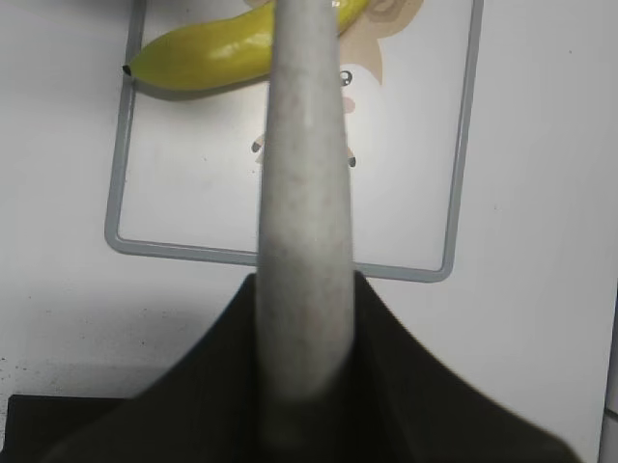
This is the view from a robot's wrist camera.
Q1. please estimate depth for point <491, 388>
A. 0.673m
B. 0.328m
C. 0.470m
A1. B. 0.328m

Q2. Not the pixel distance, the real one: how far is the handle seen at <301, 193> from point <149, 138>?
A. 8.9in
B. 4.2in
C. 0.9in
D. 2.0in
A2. A. 8.9in

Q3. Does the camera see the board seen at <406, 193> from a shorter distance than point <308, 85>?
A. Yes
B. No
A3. B. No

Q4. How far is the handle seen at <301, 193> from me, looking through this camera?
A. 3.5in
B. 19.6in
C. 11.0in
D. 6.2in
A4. A. 3.5in

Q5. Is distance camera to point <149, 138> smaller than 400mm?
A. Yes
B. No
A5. A. Yes

